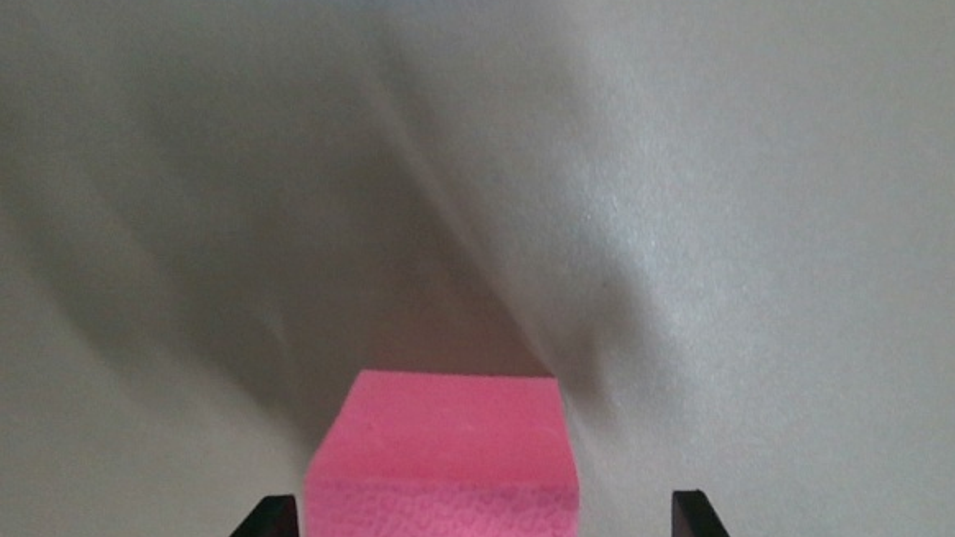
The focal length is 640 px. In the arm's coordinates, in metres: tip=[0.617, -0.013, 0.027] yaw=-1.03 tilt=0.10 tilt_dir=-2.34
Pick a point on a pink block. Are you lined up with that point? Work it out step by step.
Pink block: at (443, 490)
Where the gripper would land: (487, 501)
Gap right in the image ≈ -0.008 m
Gap up in the image ≈ 0.020 m
Image right, in the arm's axes = (cos(yaw), sin(yaw)) = (cos(-1.03), sin(-1.03)) = (0.515, -0.857)
Image up, in the arm's axes = (-sin(yaw), cos(yaw)) = (0.857, 0.515)
Move = gap right * image right + gap up * image up = -0.008 * (0.515, -0.857) + 0.020 * (0.857, 0.515) = (0.013, 0.017) m
Target = tip + move = (0.617, -0.013) + (0.013, 0.017) = (0.630, 0.004) m
Length of the move = sqrt(0.013^2 + 0.017^2) = 0.021 m
Lined up (within 0.02 m)? 0.021 >= 0.02, so no
